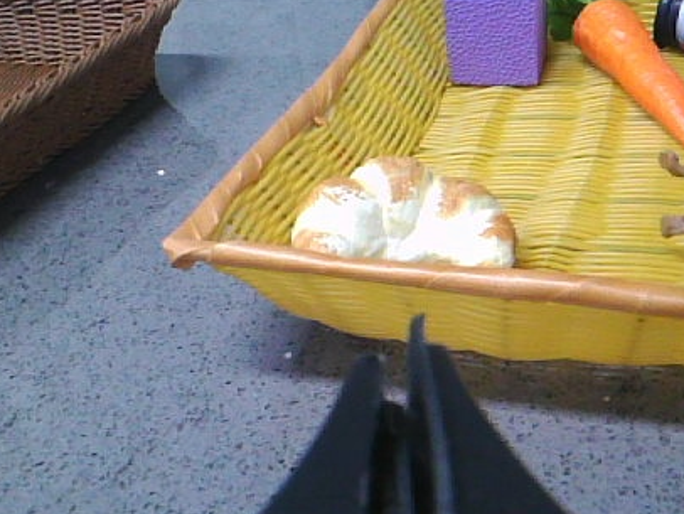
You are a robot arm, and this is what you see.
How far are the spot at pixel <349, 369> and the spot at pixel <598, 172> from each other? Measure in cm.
About 18.7 cm.
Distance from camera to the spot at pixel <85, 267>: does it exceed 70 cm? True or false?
False.
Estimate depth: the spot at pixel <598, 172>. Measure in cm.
About 44.7 cm.
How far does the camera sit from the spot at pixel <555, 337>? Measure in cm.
About 31.0 cm.
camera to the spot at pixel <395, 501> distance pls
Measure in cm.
About 9.6 cm.
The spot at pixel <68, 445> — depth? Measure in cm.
About 35.3 cm.
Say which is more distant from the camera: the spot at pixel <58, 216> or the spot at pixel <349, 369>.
The spot at pixel <58, 216>.
